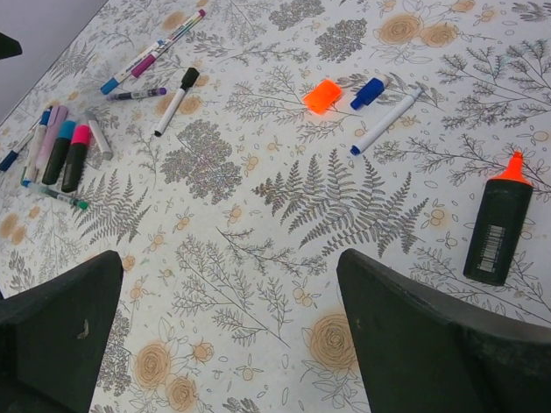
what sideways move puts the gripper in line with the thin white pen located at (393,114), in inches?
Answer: 5.7 in to the right
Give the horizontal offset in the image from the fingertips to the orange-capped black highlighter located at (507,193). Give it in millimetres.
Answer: 192 mm to the right
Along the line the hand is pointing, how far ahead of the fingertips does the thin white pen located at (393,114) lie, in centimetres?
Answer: 19.8 cm
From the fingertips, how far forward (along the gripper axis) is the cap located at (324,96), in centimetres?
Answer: 25.0 cm
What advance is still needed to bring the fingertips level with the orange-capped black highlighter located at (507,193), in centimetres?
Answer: 9.4 cm
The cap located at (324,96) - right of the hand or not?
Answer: Yep
